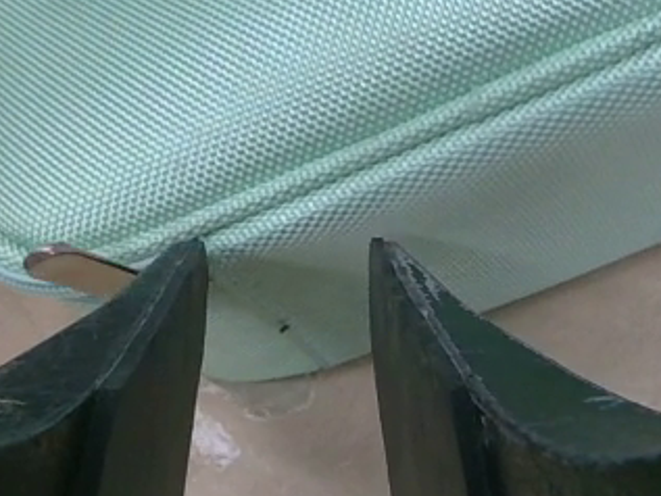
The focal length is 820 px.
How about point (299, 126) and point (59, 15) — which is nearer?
point (299, 126)

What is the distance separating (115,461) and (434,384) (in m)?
0.032

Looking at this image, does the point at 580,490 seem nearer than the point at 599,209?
Yes

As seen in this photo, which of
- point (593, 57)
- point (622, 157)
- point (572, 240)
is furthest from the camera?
point (572, 240)

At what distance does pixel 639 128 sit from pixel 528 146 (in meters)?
0.022

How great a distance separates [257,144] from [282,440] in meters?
0.108

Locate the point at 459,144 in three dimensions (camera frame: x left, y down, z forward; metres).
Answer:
(-0.023, -0.018, 0.146)

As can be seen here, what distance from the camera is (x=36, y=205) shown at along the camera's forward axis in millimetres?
154

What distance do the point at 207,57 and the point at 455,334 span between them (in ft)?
0.260

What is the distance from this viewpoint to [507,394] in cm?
8.2

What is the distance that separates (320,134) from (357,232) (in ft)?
0.071

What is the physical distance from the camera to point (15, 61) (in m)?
0.169

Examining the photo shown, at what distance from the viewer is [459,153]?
14.6cm

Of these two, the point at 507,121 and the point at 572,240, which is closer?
the point at 507,121

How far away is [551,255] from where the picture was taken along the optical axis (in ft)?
0.635

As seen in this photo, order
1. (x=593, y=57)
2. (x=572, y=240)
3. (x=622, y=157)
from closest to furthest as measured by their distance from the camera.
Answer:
(x=593, y=57) < (x=622, y=157) < (x=572, y=240)

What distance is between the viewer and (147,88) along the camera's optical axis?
0.154m

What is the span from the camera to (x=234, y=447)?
23.1 cm

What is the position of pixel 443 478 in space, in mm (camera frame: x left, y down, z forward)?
(-10, 21, 80)

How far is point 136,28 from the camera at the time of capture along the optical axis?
0.160 metres

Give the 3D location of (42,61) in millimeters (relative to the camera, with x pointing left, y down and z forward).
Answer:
(60, -39, 165)

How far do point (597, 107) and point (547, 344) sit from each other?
0.287ft

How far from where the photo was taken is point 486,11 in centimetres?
13.9
